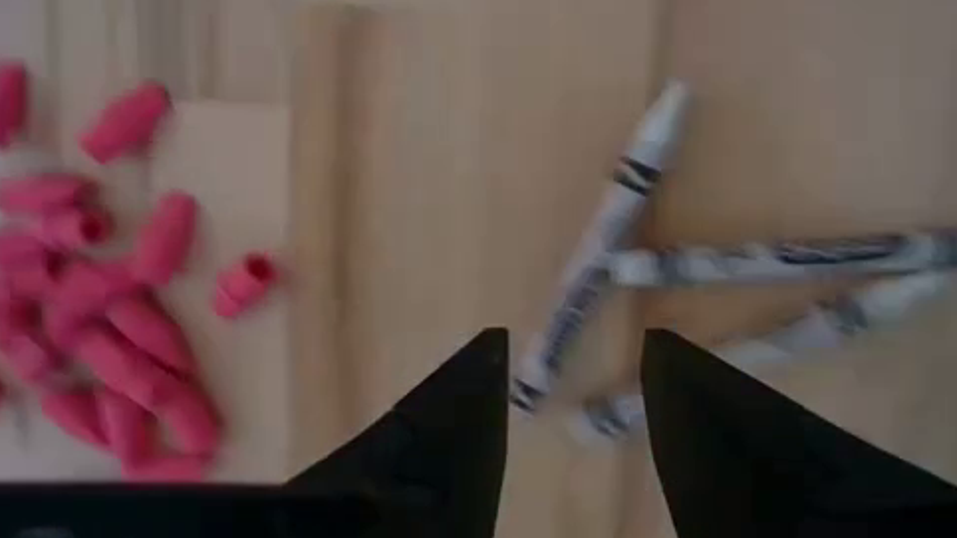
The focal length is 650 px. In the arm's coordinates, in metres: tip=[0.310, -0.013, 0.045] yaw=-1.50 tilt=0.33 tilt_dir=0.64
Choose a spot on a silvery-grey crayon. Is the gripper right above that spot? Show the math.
Silvery-grey crayon: pixel (926, 251)
Going straight down, the gripper lands at: (602, 312)
Offset right in the image ~ 0.071 m
Offset up in the image ~ 0.016 m
Image right, in the arm's axes = (cos(yaw), sin(yaw)) = (cos(-1.50), sin(-1.50)) = (0.071, -0.997)
Image up, in the arm's axes = (-sin(yaw), cos(yaw)) = (0.997, 0.071)
Move = offset right * image right + offset up * image up = 0.071 * (0.071, -0.997) + 0.016 * (0.997, 0.071) = (0.021, -0.070) m
Goal = tip + move = (0.310, -0.013) + (0.021, -0.070) = (0.331, -0.083) m
Length of the move = sqrt(0.021**2 + (-0.070)**2) = 0.073 m
Lined up (within 0.02 m)? 0.073 >= 0.02, so no
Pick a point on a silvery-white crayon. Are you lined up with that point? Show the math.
Silvery-white crayon: pixel (586, 276)
Going straight down, the gripper lands at: (602, 312)
Offset right in the image ~ -0.003 m
Offset up in the image ~ 0.008 m
Image right, in the arm's axes = (cos(yaw), sin(yaw)) = (cos(-1.50), sin(-1.50)) = (0.071, -0.997)
Image up, in the arm's axes = (-sin(yaw), cos(yaw)) = (0.997, 0.071)
Move = offset right * image right + offset up * image up = -0.003 * (0.071, -0.997) + 0.008 * (0.997, 0.071) = (0.008, 0.004) m
Goal = tip + move = (0.310, -0.013) + (0.008, 0.004) = (0.318, -0.009) m
Length of the move = sqrt(0.008**2 + 0.004**2) = 0.009 m
Lined up (within 0.02 m)? 0.009 < 0.02, so yes
